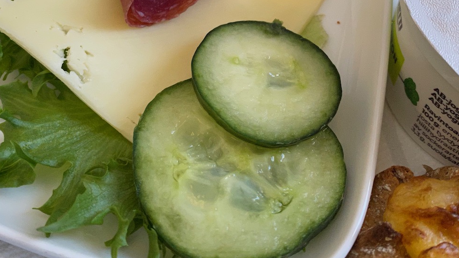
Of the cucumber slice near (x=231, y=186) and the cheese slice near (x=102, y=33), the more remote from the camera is the cheese slice.
